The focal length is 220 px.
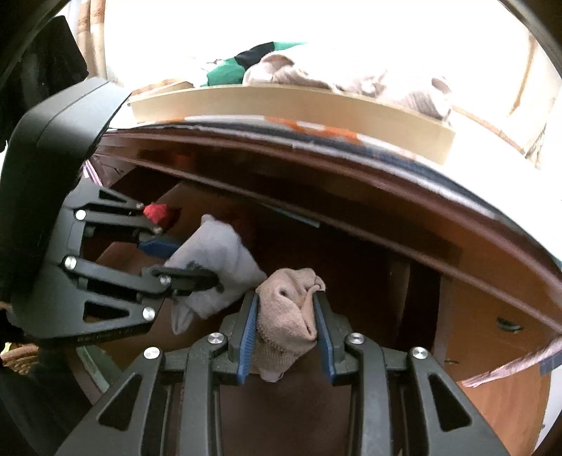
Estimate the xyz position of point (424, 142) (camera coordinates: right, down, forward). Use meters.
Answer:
(0.095, -0.064, 0.110)

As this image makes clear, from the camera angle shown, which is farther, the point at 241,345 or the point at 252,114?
the point at 252,114

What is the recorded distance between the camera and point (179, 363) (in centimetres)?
6.3

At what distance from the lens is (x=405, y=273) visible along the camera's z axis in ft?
0.704

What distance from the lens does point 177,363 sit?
0.063 m

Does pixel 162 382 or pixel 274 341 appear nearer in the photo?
pixel 162 382

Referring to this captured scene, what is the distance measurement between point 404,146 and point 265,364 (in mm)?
161

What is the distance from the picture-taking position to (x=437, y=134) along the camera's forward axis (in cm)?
10.1

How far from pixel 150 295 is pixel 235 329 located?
0.052m

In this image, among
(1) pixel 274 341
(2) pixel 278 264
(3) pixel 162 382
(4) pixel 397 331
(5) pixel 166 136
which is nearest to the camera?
(3) pixel 162 382

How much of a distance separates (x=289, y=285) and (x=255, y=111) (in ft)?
0.432

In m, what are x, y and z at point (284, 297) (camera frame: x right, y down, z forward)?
(0.002, 0.028, 0.102)

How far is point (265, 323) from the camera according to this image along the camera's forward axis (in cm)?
9.8

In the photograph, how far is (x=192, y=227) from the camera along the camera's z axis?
262 mm

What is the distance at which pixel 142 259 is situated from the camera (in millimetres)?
232

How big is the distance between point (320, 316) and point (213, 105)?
0.182m

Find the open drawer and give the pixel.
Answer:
[492, 316]

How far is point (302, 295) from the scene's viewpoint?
114 mm
